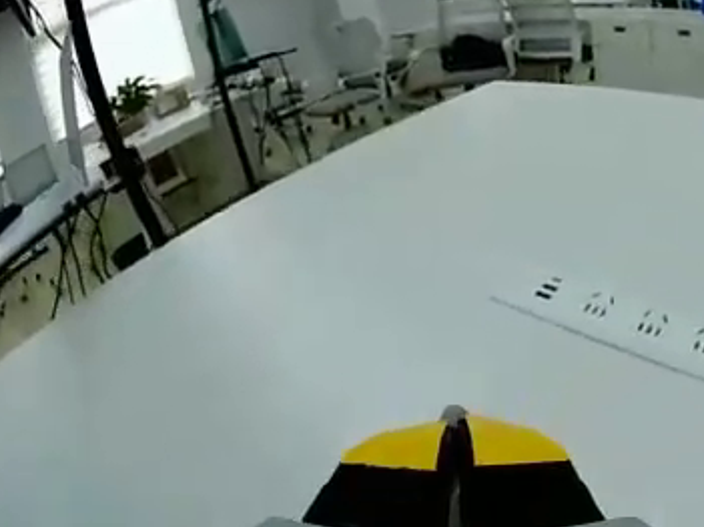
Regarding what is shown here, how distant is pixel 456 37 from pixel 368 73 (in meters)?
1.048

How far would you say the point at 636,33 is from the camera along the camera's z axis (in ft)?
5.632

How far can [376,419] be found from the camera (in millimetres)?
249

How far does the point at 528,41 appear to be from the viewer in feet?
7.283

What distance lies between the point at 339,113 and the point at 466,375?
2.773m

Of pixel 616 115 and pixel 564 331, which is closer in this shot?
pixel 564 331

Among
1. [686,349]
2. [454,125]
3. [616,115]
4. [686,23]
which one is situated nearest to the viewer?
[686,349]

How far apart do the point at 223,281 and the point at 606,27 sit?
2536 millimetres

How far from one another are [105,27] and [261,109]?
3004mm

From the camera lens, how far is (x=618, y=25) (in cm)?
178.6

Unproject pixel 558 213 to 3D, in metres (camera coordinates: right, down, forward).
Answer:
(0.197, -0.047, 0.370)

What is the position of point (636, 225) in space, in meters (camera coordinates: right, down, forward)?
(0.251, -0.031, 0.315)

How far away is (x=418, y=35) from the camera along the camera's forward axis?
320.3cm

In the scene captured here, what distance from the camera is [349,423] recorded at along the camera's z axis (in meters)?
0.252

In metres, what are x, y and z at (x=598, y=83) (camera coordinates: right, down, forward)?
(1.470, -1.107, 2.093)

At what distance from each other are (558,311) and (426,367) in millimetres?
101

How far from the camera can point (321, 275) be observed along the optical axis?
1.317 ft

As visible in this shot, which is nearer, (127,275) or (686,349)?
(686,349)

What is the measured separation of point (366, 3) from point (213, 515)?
4.415 meters

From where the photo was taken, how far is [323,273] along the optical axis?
402 mm

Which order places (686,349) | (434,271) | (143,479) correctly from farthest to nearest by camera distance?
(434,271), (143,479), (686,349)

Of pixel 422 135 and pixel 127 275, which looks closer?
pixel 127 275

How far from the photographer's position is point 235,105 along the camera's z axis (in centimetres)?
201.6
